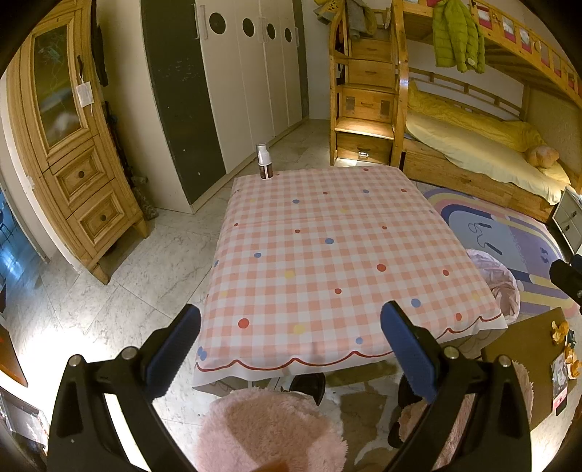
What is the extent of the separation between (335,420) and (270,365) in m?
0.442

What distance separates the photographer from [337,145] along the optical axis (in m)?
1.481

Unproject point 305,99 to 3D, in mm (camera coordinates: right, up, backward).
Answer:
(182, 1752, -2265)

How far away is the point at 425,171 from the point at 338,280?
4.373 feet

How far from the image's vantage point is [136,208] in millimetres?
968

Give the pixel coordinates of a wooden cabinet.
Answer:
[73, 156]

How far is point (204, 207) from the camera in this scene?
1244 mm

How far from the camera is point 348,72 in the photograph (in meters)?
1.481

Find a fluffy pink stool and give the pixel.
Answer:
[269,428]

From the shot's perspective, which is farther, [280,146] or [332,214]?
[280,146]

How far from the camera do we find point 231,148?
4.448 ft

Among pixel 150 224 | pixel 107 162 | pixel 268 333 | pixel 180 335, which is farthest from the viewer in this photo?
pixel 150 224

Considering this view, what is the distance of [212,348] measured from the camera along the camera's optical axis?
0.834 feet

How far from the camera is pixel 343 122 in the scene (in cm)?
140.3

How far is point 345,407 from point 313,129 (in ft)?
7.844

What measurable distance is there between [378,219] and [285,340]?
27.8 cm

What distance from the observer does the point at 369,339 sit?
24.3cm

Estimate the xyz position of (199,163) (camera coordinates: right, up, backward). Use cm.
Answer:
(-50.8, 46.3, -113.1)

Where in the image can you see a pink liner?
(498, 280)

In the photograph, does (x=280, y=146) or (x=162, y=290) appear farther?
(x=280, y=146)

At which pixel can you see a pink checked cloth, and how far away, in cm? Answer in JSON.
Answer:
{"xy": [327, 254], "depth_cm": 34.8}
